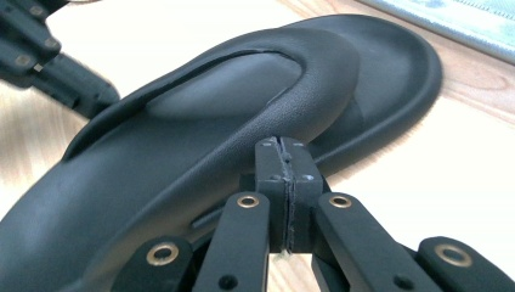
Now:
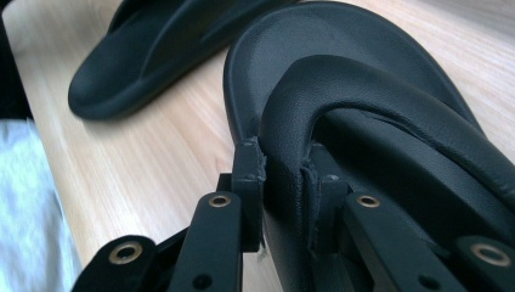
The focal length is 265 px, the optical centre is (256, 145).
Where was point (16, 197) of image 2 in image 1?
out of view
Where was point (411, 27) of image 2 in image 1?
out of view
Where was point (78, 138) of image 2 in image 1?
out of view
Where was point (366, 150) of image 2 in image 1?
out of view
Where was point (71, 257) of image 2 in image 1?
out of view
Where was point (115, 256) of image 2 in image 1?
on the gripper
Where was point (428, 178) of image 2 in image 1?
out of view
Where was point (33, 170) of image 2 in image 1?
out of view
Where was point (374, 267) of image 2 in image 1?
on the gripper
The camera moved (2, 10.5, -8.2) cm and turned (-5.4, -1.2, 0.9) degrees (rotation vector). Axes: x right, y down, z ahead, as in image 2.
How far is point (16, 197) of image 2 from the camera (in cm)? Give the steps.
Same point in image 1: out of view, so can't triangulate
Estimated depth ~ 23.6 cm
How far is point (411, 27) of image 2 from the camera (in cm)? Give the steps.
Same point in image 1: out of view, so can't triangulate
Estimated depth ~ 19.4 cm
